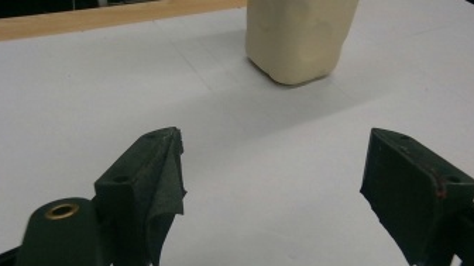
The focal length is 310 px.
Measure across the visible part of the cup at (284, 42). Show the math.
Actual size ≈ 9.6 cm
Edges: (246, 42), (343, 42)
Size in the image = 343 - 246 = 97 px
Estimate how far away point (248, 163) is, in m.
0.237
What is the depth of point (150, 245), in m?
0.082
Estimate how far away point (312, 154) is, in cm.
25.3
